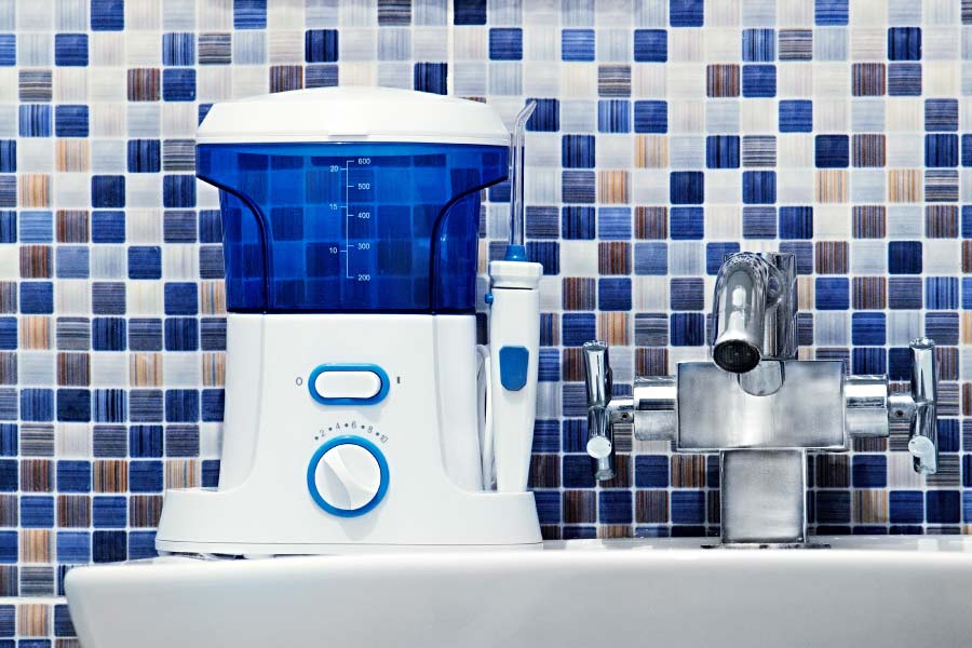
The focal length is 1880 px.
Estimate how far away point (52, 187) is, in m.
1.013
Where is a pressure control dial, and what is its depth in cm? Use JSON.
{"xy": [348, 476], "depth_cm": 89.1}
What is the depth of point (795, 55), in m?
1.006
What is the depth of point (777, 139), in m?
1.006
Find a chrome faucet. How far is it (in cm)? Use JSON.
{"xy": [761, 405], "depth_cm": 91.8}
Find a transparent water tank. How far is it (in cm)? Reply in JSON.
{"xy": [350, 199], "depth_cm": 91.7}
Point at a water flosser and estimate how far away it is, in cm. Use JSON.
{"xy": [513, 338], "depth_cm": 92.8}
